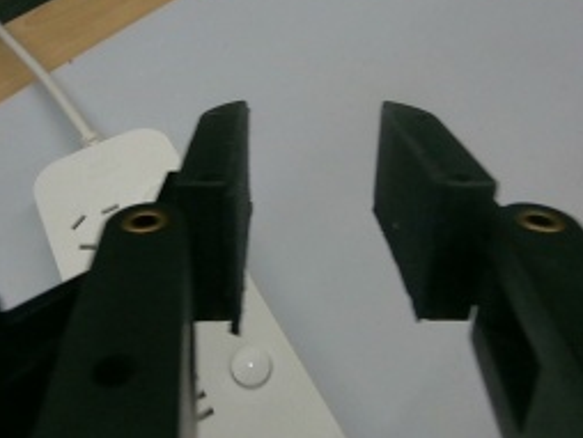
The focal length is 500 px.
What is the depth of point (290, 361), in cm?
18.3
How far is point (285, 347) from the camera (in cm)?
18.6
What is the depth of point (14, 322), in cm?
7.1
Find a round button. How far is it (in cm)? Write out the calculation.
Location: (251, 368)
Endpoints: (236, 352), (266, 381)
Size in the image = √((266 − 236)² + (381 − 352)²) = 42 px
True size ≈ 1.5 cm
Depth = focal length × true size ÷ size in the image = 500 × 1.5 ÷ 42 = 17.9 cm
